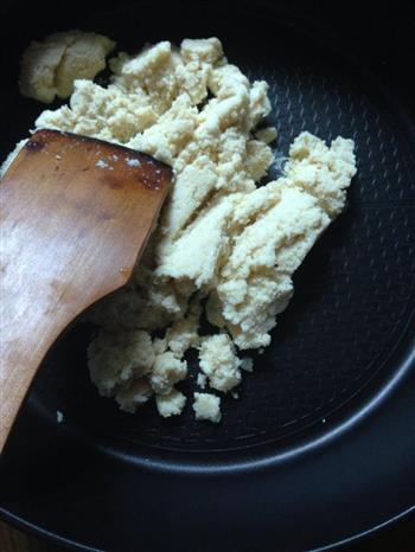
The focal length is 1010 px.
Compute the real length of the darkened spatula edge at 106,148. [millimeters] Digits only. -> 70
From where this photo was taken, how far away is the darkened spatula edge at 106,148 in millimeters? Digits only. -> 490
